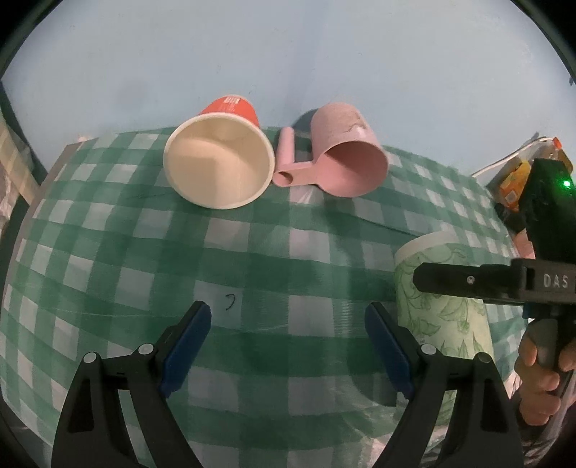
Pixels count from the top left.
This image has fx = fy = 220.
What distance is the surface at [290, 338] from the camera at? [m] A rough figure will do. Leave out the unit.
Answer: 0.15
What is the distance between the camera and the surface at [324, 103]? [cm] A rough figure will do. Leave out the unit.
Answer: 24
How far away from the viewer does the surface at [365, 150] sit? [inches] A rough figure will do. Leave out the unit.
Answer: 8
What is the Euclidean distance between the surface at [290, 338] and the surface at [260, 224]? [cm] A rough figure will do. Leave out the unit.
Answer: 10
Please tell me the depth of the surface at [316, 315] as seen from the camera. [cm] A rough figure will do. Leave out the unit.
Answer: 16
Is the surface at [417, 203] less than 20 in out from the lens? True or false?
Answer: true
